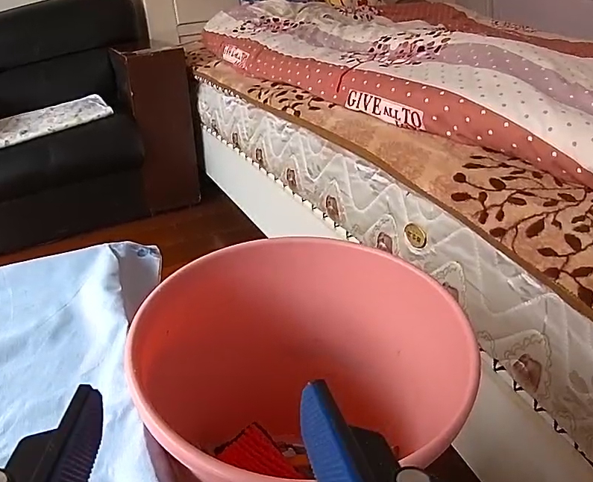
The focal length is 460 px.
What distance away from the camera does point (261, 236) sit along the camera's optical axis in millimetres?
1404

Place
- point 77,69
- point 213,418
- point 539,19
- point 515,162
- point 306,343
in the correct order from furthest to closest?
1. point 539,19
2. point 77,69
3. point 515,162
4. point 306,343
5. point 213,418

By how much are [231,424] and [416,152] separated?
0.448m

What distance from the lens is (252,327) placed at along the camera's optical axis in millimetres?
386

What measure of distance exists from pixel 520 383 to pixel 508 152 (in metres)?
0.296

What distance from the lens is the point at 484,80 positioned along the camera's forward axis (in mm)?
619

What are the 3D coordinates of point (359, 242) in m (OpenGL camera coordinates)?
(0.112, -0.001, -0.803)

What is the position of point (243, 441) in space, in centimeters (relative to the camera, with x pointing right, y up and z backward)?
(-3.8, -16.1, -34.6)

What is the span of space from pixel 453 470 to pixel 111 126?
1.247 metres

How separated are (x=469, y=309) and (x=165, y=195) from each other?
112.1 cm

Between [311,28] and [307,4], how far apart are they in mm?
560

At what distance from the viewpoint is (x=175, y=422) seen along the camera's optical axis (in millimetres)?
315

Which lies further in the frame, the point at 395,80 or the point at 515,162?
the point at 395,80

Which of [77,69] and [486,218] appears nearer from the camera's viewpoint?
[486,218]

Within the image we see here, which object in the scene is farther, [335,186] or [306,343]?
[335,186]

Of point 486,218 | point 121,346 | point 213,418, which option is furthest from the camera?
point 486,218

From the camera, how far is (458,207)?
21.73 inches

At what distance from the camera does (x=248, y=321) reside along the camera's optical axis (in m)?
0.383

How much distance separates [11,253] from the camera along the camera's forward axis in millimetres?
1270

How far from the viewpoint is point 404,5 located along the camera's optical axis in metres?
1.905

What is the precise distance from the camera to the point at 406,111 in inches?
26.71

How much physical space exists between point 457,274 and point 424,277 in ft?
0.946

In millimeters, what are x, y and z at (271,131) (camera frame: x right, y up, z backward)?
(-52, 245, -1015)
